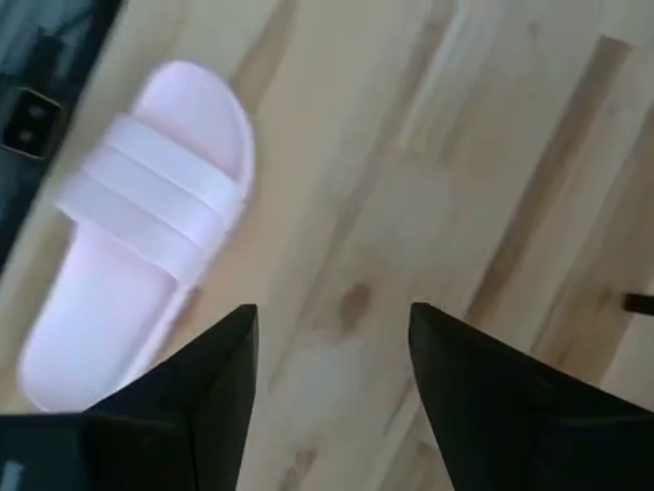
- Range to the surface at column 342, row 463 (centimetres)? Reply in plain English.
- In camera coordinates, the surface at column 342, row 463 has a depth of 28.9 cm.
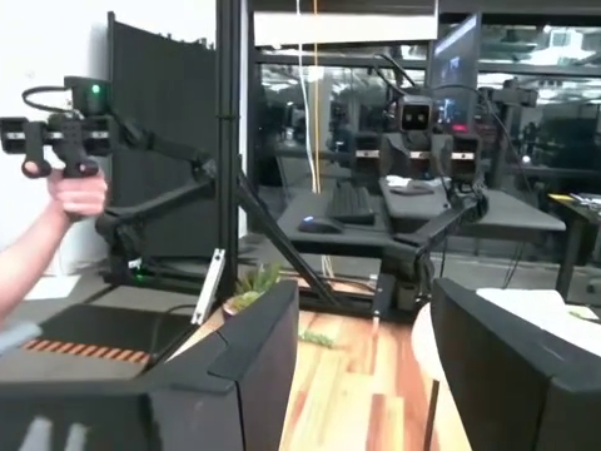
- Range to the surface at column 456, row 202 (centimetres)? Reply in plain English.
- In camera coordinates, the surface at column 456, row 202 has a depth of 90.1 cm.
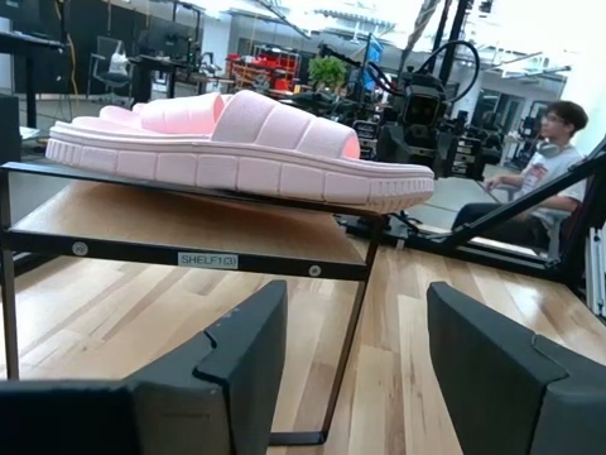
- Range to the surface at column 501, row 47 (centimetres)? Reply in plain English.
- In camera coordinates, the surface at column 501, row 47 has a depth of 409.3 cm.
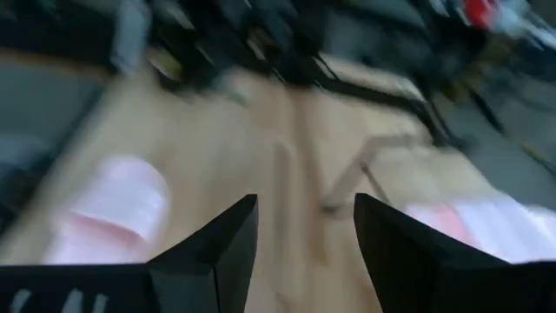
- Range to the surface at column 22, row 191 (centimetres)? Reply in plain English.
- In camera coordinates, the surface at column 22, row 191 has a depth of 33.5 cm.
